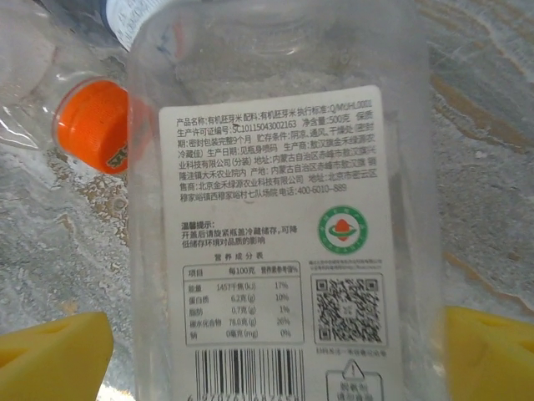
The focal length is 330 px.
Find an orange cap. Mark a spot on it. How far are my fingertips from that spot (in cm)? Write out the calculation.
Where the fingertips would meet: pixel (271, 324), depth ≈ 9.3 cm
Orange cap: pixel (92, 125), depth ≈ 10.6 cm
Ahead = object depth − fingertip depth = 10.6 − 9.3 = 1.3 cm
Right of the fingertips ≈ -5.9 cm
Down from the fingertips ≈ -6.0 cm
Straight-line distance = √(ahead² + right² + down²) = √(1.3² + (-5.9)² + (-6.0)²) = 8.5 cm
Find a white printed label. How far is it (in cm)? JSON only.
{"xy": [275, 209], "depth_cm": 8.7}
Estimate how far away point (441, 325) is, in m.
0.090
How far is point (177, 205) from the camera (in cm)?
8.9
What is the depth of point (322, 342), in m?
0.083
